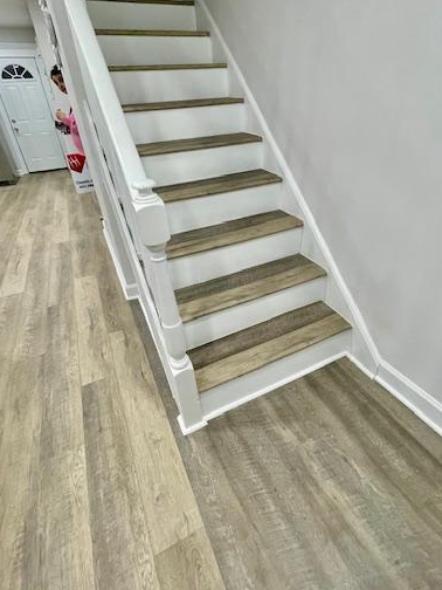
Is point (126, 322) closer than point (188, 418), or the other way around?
point (188, 418)

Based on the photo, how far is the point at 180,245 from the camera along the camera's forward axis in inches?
62.0

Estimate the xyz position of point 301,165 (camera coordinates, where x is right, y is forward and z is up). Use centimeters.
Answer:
(44, 166, 71)

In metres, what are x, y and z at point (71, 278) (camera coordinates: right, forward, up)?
(-1.22, 2.62, 0.15)

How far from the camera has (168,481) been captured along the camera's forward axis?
1273 millimetres

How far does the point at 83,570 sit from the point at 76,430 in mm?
531

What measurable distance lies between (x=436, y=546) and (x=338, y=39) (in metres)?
1.87

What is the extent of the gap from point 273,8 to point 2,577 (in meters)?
2.59

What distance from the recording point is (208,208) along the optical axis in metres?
1.71

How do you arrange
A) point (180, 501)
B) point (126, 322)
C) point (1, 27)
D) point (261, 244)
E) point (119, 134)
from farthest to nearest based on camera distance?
point (1, 27) → point (126, 322) → point (261, 244) → point (180, 501) → point (119, 134)

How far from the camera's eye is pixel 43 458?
1.39 metres

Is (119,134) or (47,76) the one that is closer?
(119,134)

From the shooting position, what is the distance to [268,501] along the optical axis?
1191mm

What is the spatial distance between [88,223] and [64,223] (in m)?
0.32

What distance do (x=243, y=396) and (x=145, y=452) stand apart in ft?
1.57

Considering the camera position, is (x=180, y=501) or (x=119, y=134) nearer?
(x=119, y=134)

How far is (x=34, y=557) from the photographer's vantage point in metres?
1.11

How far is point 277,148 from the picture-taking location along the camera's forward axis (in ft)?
5.91

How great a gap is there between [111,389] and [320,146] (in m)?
1.60

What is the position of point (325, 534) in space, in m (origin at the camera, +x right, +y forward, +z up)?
(0.35, 1.10, -0.78)

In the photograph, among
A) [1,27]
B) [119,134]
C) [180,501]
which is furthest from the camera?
[1,27]

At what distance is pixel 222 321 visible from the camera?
61.1 inches

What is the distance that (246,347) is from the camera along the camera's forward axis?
5.03ft
